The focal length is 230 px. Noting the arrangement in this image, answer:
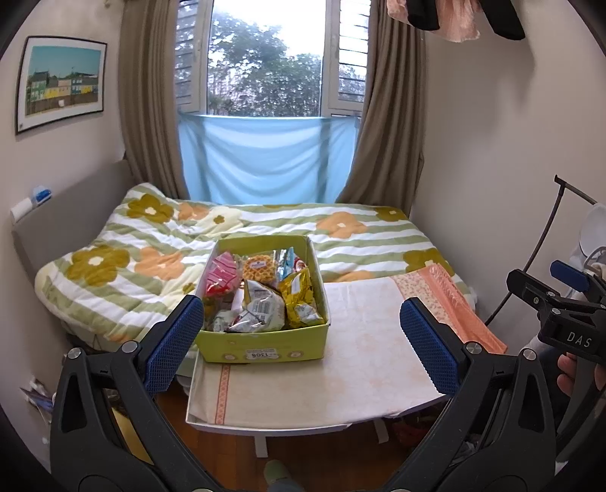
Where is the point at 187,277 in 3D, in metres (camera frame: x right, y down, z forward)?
(-0.508, 0.201, 0.927)

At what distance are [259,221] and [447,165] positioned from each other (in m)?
1.253

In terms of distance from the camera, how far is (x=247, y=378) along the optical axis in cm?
40.0

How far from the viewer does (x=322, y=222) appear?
140.0 centimetres

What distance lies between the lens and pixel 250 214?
1.428m

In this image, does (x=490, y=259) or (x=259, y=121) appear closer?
(x=490, y=259)

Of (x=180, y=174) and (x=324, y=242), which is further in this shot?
(x=180, y=174)

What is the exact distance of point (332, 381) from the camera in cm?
40.4

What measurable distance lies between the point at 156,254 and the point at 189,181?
28.71 inches

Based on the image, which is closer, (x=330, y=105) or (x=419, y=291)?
(x=419, y=291)

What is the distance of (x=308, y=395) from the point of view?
14.78 inches

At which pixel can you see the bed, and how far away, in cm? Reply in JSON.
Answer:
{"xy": [360, 235], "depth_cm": 130.0}

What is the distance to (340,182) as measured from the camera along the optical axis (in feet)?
5.619

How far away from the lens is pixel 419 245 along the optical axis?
3.922 ft

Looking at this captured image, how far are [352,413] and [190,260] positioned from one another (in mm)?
967

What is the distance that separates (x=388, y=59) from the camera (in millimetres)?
1299

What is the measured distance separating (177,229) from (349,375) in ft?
3.900

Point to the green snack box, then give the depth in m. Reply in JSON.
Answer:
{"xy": [261, 303], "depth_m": 0.395}

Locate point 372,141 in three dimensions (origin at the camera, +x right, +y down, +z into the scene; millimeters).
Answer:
(489, -642, 1518)
